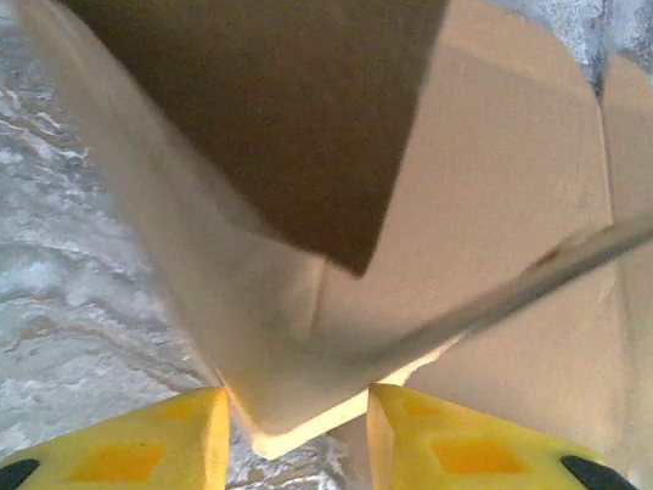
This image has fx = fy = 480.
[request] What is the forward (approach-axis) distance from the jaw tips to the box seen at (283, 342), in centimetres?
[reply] about 7.1 cm
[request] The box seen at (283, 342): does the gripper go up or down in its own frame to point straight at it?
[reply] down
